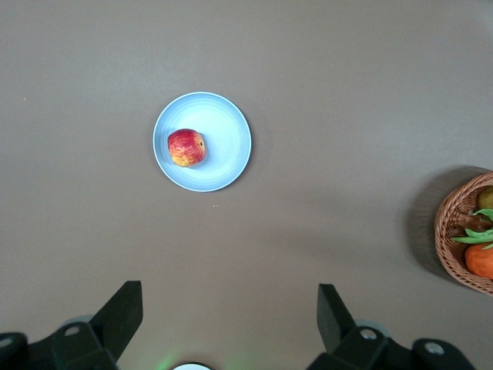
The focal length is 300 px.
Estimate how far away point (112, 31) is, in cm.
60.0
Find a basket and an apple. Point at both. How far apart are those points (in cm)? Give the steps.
Basket: pixel (457, 207), depth ≈ 60.1 cm
Apple: pixel (186, 142), depth ≈ 55.2 cm
Gap in the image plane ≈ 55.5 cm
Depth gap = 60.1 − 55.2 = 4.9 cm
Straight-line distance = √(gap in the image plane² + depth gap²) = √(55.5² + 4.9²) = 55.7 cm
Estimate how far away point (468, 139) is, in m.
0.61
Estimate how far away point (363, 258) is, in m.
0.66
